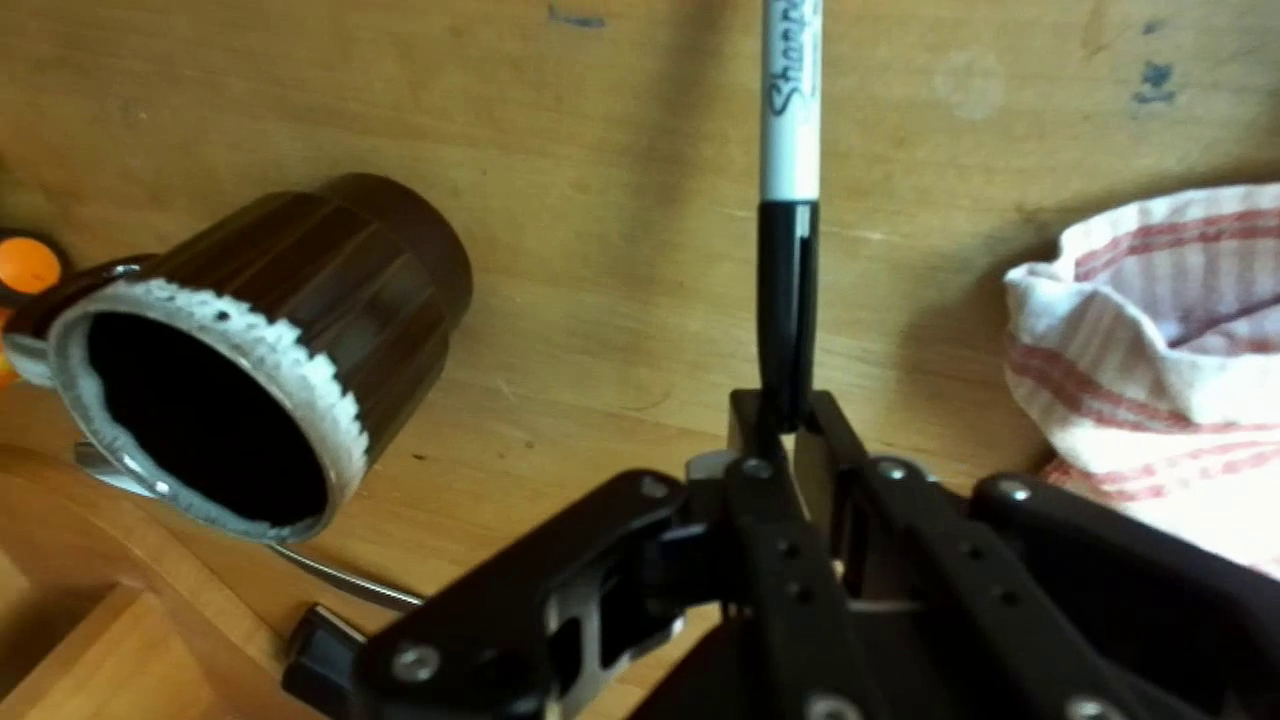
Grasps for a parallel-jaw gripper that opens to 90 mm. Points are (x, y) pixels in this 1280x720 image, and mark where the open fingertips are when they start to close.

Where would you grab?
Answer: [[132, 235], [401, 475]]

